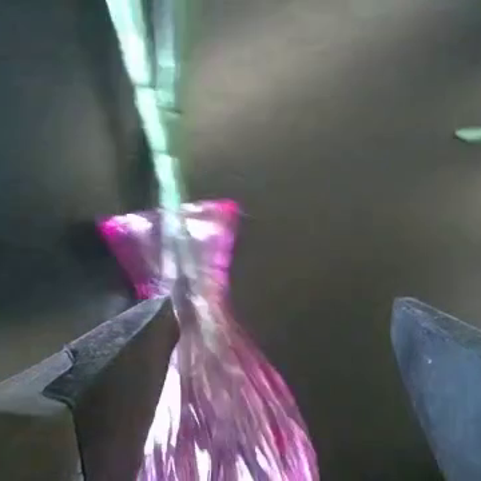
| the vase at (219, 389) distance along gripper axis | 7 mm. |
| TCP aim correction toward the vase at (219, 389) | 18 mm left, 27 mm down. |
